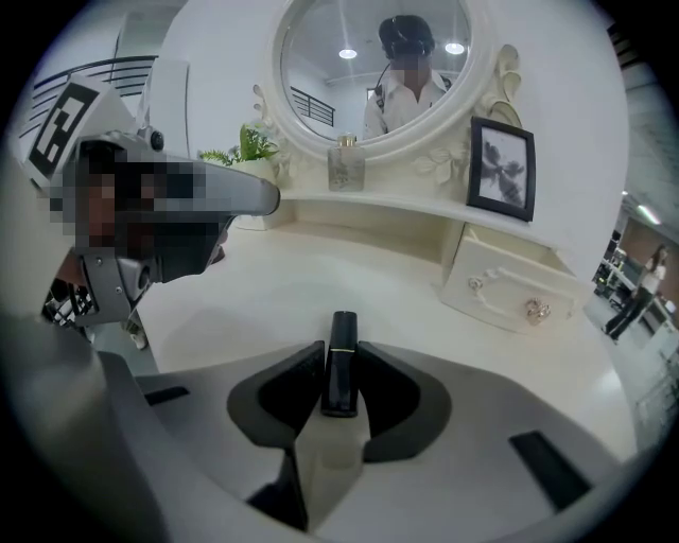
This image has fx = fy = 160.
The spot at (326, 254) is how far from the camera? approximately 10.4 in
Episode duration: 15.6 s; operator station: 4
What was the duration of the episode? 15.6 seconds
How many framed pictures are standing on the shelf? One framed picture
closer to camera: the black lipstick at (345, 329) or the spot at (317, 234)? the black lipstick at (345, 329)
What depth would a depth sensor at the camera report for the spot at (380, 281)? approximately 7.8 in
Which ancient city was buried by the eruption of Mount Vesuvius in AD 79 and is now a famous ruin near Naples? Pompeii
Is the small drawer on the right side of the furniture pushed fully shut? No, the drawer is pulled partly open.
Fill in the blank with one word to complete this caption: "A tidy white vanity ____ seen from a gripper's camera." Table
